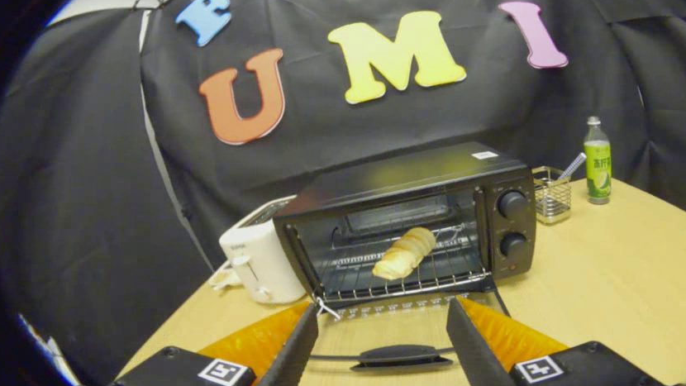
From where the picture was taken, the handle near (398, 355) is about 21.5 centimetres away.
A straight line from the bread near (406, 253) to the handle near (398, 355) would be 16.7 centimetres long.
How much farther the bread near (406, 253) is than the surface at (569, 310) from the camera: 15.6 centimetres.
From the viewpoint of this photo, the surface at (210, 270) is 85.9 centimetres away.
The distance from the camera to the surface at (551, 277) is 26.6 centimetres.
